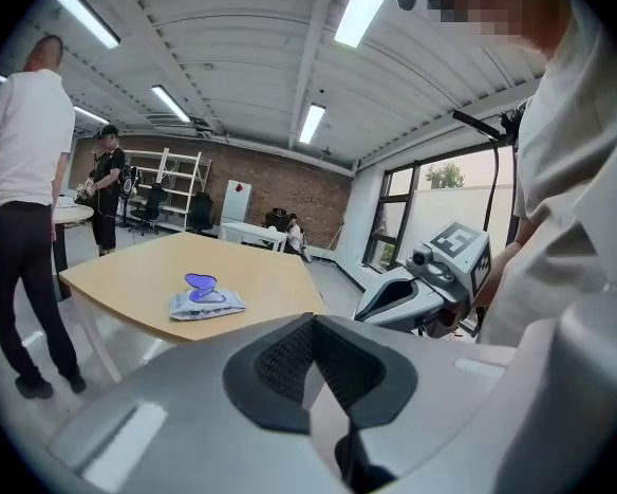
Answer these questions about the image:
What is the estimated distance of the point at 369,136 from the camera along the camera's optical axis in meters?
2.60

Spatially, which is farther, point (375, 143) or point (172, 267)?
point (375, 143)

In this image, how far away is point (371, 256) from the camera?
364.7 cm

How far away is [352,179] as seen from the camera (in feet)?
14.23

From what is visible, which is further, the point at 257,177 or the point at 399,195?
the point at 257,177

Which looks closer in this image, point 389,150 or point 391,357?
point 391,357

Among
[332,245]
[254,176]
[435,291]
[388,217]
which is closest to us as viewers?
[435,291]

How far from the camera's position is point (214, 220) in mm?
3962

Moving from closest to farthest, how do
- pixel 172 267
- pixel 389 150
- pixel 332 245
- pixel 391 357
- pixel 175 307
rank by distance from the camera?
pixel 391 357, pixel 175 307, pixel 172 267, pixel 389 150, pixel 332 245

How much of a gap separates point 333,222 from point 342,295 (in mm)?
2417

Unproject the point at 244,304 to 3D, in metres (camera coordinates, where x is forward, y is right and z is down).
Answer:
(0.510, -0.217, 0.196)

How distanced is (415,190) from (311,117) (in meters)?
2.16

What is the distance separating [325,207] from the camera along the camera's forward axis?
14.452 ft

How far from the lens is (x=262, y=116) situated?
2.64 m

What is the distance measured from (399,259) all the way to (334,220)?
232.5cm

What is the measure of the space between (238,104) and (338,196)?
10.940ft

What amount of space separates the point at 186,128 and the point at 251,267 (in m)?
4.63

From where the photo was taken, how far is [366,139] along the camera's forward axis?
2710 millimetres

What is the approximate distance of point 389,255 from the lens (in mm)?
3108

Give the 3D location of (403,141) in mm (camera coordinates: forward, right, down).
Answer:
(2212, 1667, -1848)

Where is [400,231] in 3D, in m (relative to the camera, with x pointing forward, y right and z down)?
(2.625, 1.672, -0.274)

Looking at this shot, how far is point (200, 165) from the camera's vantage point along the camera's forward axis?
11.556ft

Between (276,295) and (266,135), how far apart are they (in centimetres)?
429.1
